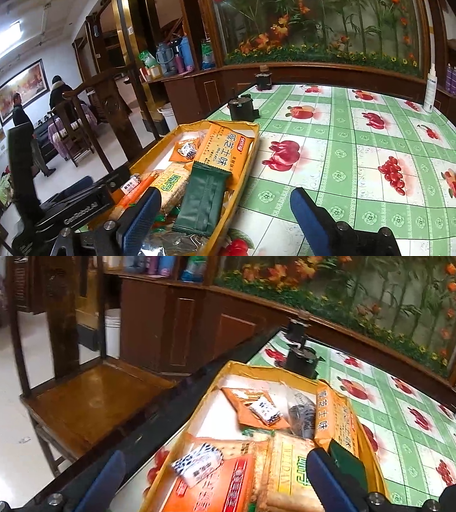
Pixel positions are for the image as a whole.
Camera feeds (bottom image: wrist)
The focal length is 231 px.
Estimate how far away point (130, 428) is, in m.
0.23
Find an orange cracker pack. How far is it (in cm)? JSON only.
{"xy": [214, 510], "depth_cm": 13.5}
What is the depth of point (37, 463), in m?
0.84
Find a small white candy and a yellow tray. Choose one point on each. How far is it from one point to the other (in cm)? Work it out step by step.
Small white candy: at (197, 463), depth ≈ 15.8 cm
Yellow tray: at (229, 371), depth ≈ 32.6 cm
Offset in the image plane ≈ 8.1 cm
Depth offset = 32.6 - 15.8 = 16.8 cm
Distance = √(offset in the image plane² + depth offset²) = √(8.1² + 16.8²) = 18.7 cm
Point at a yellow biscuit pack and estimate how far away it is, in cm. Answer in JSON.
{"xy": [287, 488], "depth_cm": 14.7}
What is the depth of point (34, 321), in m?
2.32
